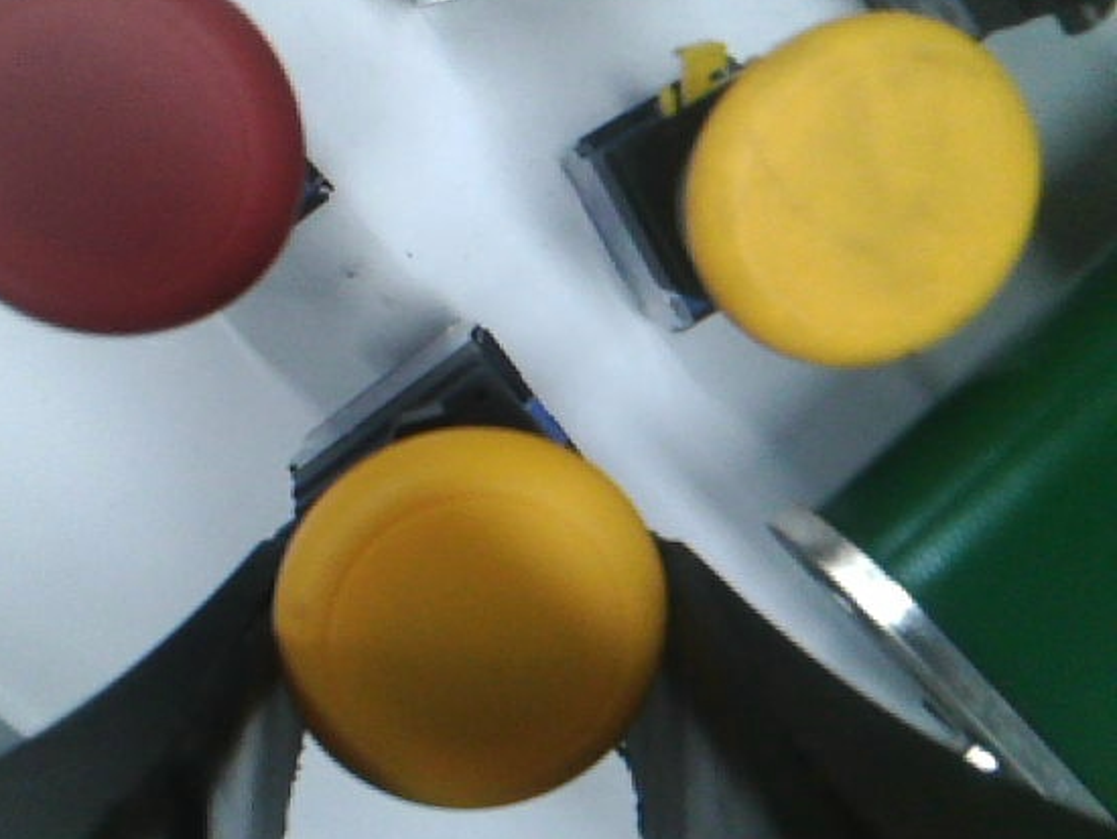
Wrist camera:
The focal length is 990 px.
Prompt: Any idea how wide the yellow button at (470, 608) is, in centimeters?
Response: 4.0 cm

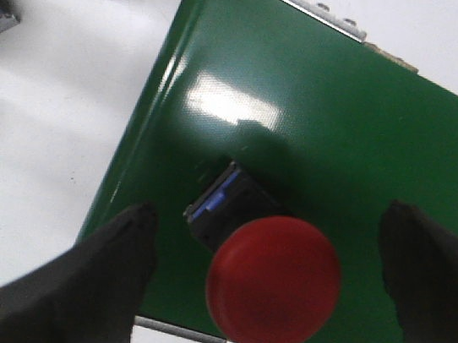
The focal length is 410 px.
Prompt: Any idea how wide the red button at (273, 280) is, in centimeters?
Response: 4.0 cm

